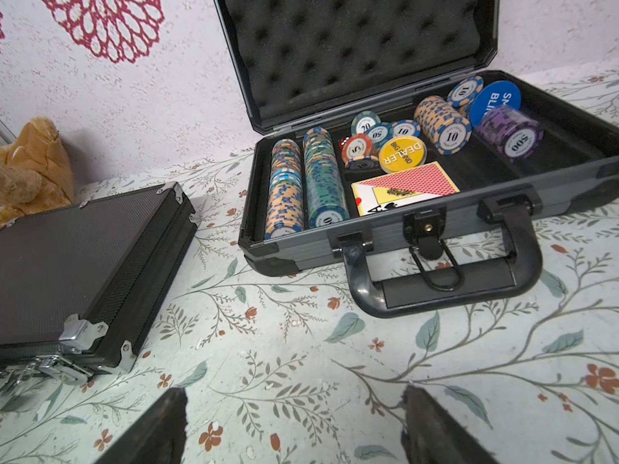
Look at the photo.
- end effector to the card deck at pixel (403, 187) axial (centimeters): 21.3
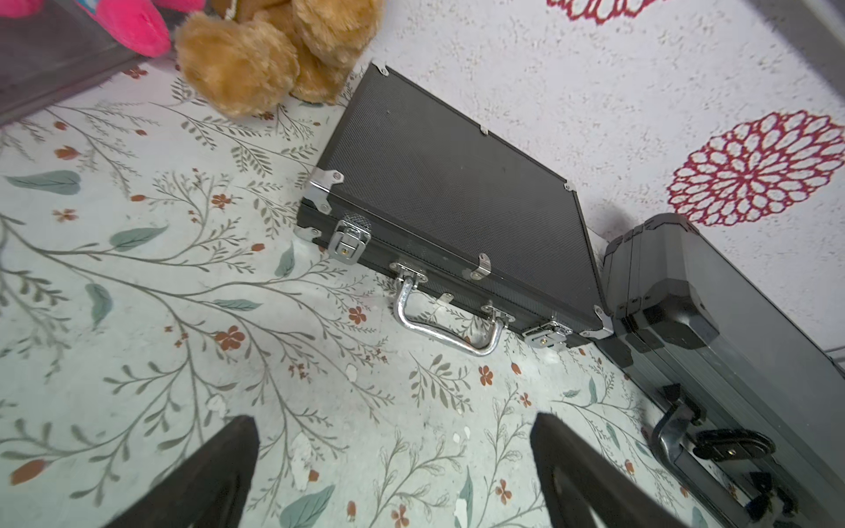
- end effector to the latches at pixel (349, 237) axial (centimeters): 14.3
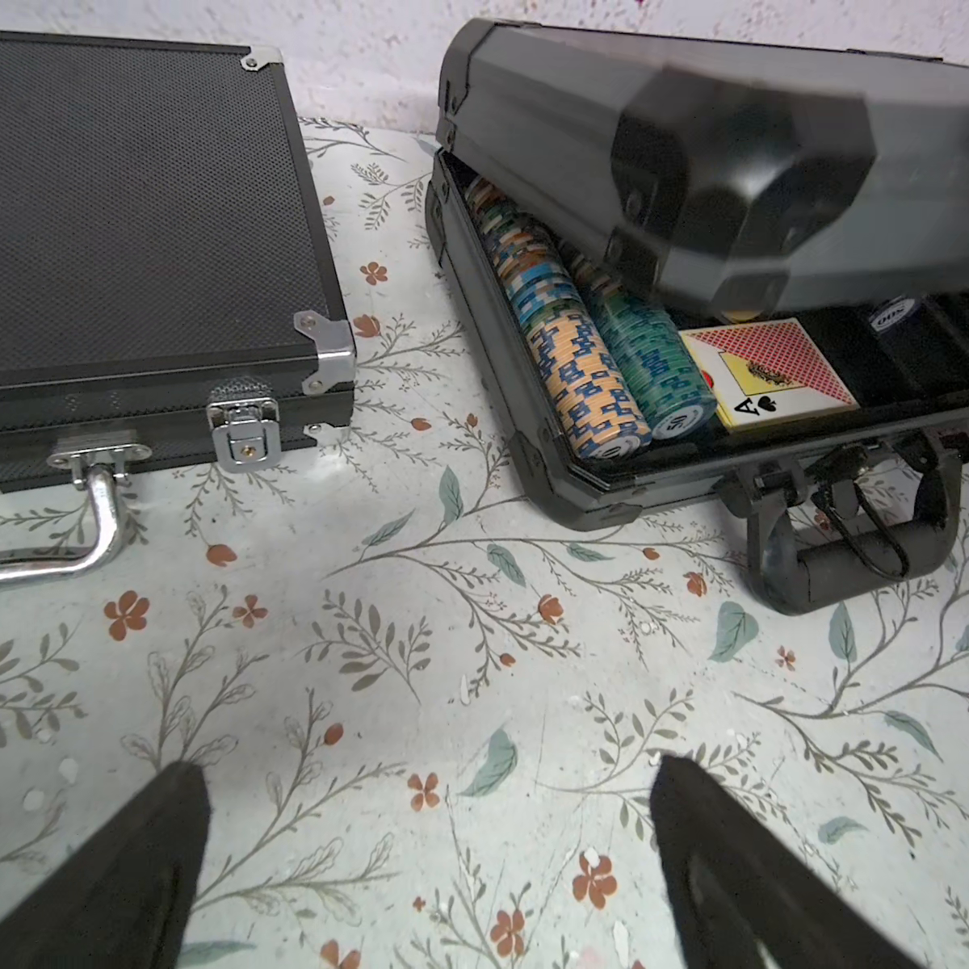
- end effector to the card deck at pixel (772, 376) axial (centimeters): 21.3
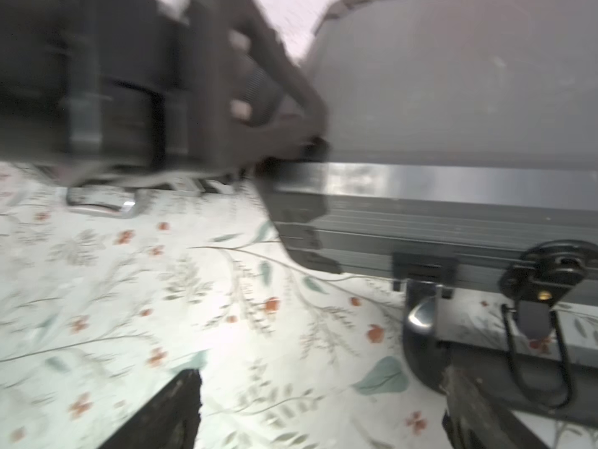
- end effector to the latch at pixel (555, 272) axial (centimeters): 4.8
